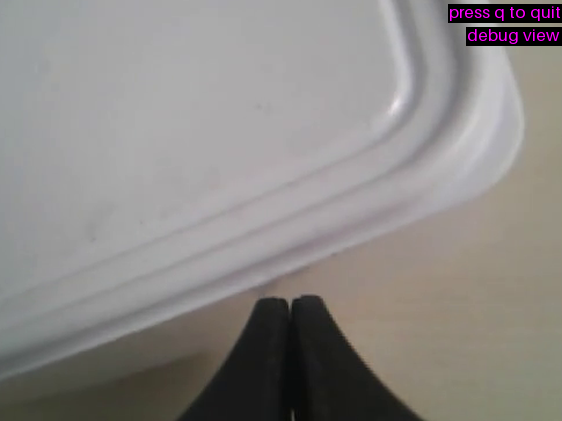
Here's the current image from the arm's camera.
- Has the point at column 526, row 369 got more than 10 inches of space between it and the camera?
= No.
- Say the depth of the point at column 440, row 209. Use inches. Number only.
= 5.9
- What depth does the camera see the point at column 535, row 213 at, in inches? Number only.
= 5.6
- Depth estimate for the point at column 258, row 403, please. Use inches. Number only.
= 3.1
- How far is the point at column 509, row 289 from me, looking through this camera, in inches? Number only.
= 5.5
